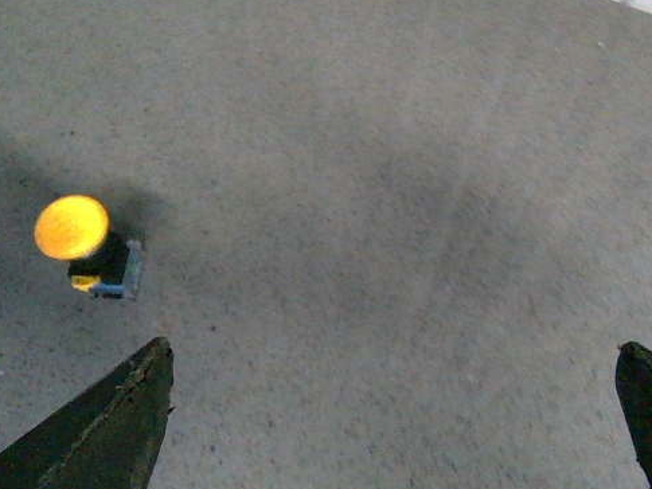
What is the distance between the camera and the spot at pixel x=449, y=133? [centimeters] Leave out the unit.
41.5
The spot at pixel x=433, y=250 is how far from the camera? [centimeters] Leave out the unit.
36.6
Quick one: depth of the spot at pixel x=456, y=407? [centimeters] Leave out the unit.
31.6
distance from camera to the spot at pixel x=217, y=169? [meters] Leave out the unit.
0.402
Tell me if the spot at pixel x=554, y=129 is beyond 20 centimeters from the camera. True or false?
true
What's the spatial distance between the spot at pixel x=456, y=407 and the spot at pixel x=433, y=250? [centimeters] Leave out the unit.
10.6
